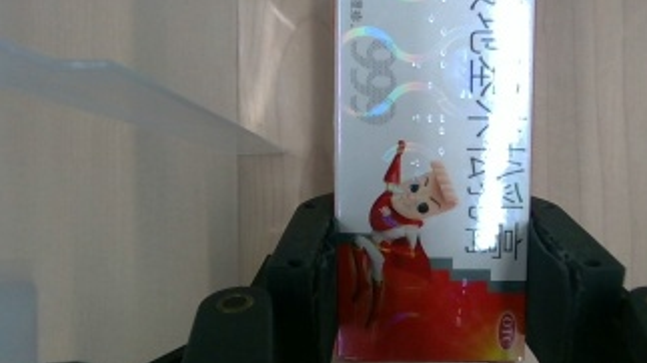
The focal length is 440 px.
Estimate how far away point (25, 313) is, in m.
0.15
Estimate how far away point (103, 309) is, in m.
0.15
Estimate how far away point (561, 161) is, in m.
0.14
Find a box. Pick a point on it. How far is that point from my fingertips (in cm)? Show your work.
Where the fingertips would meet: at (422, 225), depth ≈ 11.2 cm
Box: at (433, 21), depth ≈ 8.2 cm
Ahead = object depth − fingertip depth = 8.2 − 11.2 = -3.0 cm
Right of the fingertips ≈ 0.0 cm
Down from the fingertips ≈ -4.0 cm
Total distance = √(ahead² + right² + down²) = √((-3.0)² + 0.0² + (-4.0)²) = 5.0 cm
